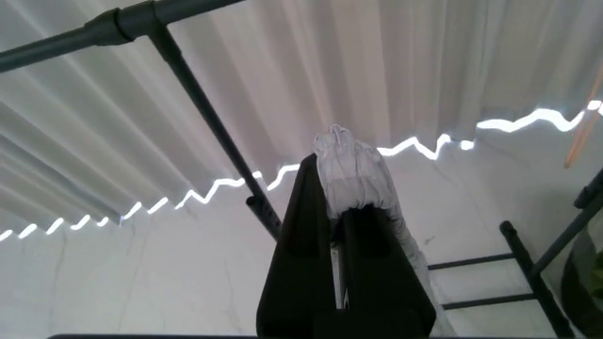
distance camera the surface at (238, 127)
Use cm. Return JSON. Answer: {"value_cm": 135.3}
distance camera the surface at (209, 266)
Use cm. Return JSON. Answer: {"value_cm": 141.4}
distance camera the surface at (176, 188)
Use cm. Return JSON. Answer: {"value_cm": 163.3}
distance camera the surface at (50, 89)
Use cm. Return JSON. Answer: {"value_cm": 110.5}
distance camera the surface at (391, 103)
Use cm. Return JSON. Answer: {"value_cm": 131.0}
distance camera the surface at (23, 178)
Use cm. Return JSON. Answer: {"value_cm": 145.0}
